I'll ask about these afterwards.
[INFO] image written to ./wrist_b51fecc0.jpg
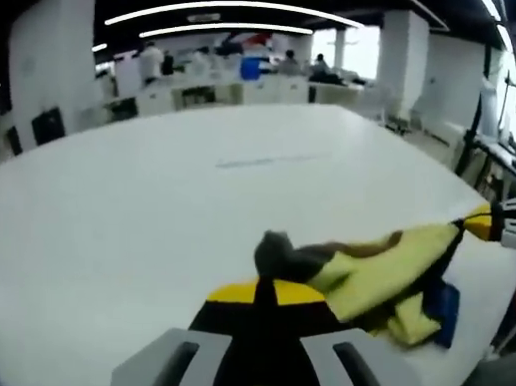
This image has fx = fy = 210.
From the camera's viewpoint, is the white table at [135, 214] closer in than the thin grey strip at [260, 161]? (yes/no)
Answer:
Yes
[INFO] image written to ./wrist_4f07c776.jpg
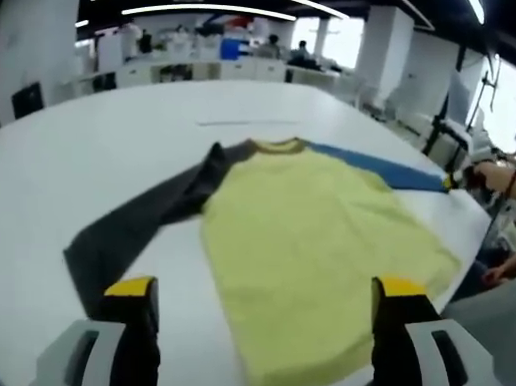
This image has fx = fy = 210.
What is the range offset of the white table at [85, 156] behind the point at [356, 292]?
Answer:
141 mm behind.
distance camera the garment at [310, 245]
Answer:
Looks like 246 mm.
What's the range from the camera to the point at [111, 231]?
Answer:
I'd say 216 mm.
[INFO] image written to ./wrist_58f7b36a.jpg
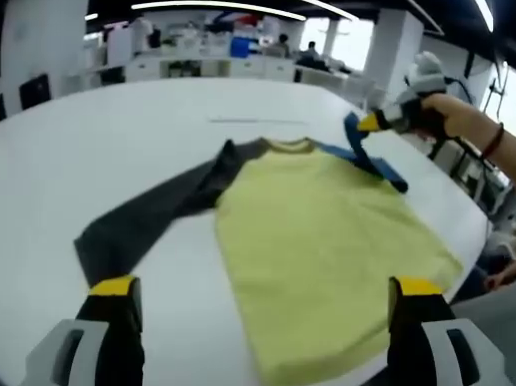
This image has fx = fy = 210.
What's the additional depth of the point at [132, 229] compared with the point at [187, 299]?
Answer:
Depth difference is 45 mm.
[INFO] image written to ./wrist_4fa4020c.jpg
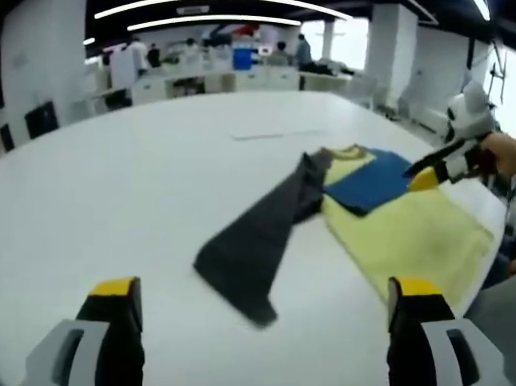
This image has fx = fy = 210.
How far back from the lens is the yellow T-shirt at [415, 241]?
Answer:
260 mm.
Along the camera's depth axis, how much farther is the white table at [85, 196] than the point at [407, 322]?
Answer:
277 mm.
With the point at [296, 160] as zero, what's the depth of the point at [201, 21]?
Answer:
3788 mm behind.
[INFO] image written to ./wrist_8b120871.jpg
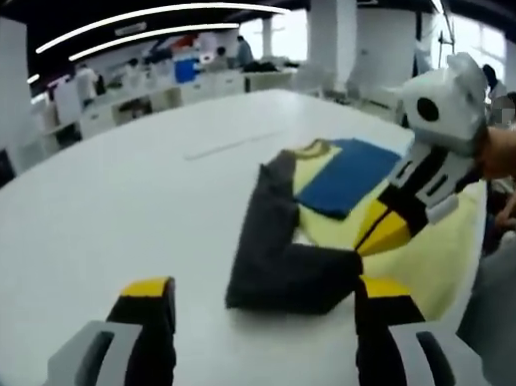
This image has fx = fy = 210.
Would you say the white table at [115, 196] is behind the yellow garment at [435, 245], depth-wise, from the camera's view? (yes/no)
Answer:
Yes
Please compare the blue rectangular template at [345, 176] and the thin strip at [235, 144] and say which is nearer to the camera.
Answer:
The blue rectangular template.
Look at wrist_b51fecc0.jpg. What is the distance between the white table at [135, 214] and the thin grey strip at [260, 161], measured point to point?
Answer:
My estimate is 299 mm.
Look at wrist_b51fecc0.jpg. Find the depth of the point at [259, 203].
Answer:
The camera is 362 mm from the point at [259, 203].
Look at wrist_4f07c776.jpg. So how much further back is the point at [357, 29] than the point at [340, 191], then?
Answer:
Roughly 3345 mm farther from the camera.
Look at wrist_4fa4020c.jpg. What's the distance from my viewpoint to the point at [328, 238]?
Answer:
Around 278 mm.
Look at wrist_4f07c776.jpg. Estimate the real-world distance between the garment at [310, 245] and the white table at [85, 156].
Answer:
466 mm
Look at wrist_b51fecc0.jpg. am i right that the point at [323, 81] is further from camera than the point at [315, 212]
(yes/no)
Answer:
Yes
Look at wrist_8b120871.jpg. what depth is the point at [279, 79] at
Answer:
About 2552 mm.
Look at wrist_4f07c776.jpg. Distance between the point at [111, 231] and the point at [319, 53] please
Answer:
About 6500 mm.
